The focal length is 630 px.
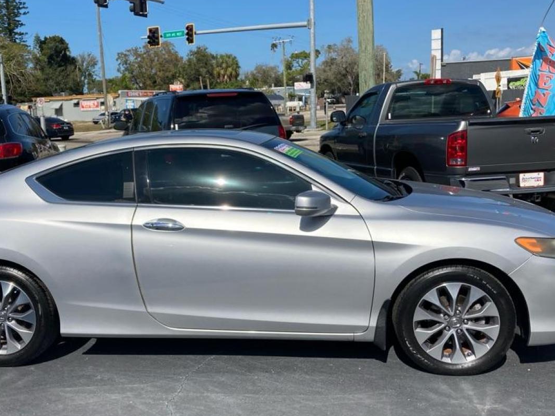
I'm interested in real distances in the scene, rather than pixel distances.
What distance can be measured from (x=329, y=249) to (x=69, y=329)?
1.82 m

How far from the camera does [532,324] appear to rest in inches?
157

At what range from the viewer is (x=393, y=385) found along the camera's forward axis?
3.98 meters

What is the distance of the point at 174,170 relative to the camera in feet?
13.9

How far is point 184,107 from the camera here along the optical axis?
8183mm

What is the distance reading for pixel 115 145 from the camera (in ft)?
14.3

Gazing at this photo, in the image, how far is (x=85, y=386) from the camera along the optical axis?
13.1 feet

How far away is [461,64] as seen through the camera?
2713 inches

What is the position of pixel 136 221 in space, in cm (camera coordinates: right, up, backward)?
(-92, -9, -407)

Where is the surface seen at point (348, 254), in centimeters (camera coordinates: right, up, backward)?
(44, -29, -397)

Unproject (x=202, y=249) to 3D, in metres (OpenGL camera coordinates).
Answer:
(-0.48, -0.26, -4.02)

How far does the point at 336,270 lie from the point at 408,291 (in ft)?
1.52

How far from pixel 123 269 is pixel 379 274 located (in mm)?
1633

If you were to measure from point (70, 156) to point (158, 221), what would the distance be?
87 cm

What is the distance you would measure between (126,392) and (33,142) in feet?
22.3

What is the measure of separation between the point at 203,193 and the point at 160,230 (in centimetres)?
38

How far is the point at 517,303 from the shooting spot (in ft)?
13.3

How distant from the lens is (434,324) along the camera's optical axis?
13.2ft
